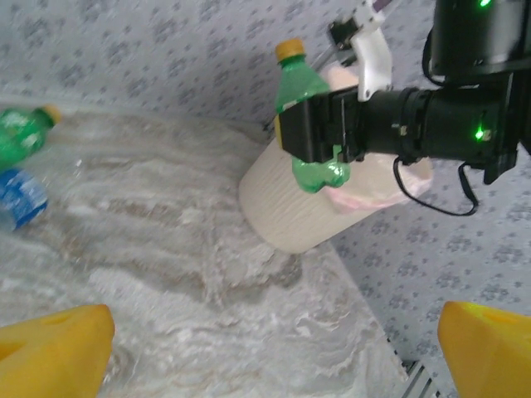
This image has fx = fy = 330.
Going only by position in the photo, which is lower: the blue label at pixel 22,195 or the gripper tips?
the gripper tips
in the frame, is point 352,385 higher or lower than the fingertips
lower
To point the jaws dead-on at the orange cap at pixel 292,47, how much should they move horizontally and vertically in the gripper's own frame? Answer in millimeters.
19 mm to the right and 69 mm up
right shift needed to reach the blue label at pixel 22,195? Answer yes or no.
no
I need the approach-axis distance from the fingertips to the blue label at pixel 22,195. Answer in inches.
about 10.1 in
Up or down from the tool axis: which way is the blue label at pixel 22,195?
down
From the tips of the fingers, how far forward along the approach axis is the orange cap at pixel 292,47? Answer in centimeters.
about 30.1 cm
